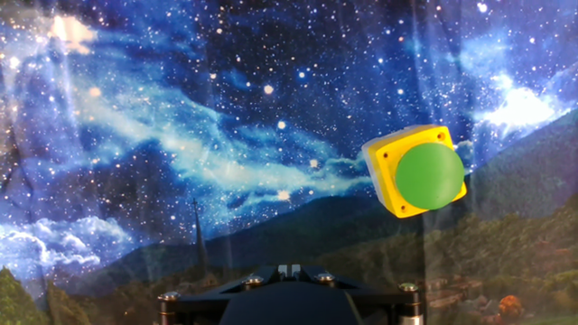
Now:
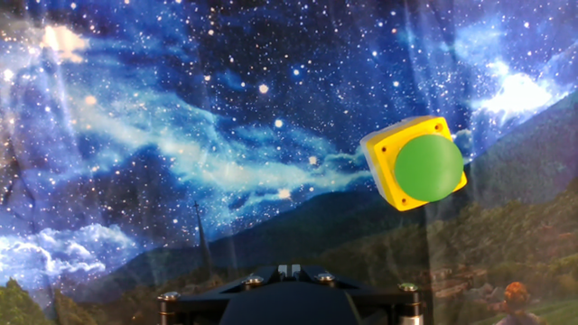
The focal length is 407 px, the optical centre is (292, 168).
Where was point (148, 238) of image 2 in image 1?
[145, 233]
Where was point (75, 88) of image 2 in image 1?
[80, 79]
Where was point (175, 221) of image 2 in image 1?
[173, 218]
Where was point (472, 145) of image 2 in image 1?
[473, 157]
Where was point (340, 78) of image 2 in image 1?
[345, 83]
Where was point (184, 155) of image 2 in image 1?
[186, 152]
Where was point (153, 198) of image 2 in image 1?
[152, 193]
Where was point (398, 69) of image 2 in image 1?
[403, 78]
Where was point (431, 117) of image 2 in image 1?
[434, 126]
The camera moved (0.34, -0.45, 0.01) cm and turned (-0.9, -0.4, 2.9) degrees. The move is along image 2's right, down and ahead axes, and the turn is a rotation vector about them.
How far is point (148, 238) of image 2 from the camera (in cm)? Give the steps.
Same point in image 1: (145, 233)
Lens distortion: small
Corrected for the turn = (145, 233) rotated by (0.9, 0.4, -2.9) degrees = (152, 234)
Parallax in x = 152 − 148 = 4 px, too small to triangulate
Depth ≈ 42.8 cm
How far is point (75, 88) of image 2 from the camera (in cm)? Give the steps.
Same point in image 1: (80, 79)
Lens distortion: small
Corrected for the turn = (80, 79) rotated by (0.9, 0.4, -2.9) degrees = (79, 83)
Parallax in y = 83 − 88 = -5 px, too small to triangulate
Depth ≈ 39.9 cm
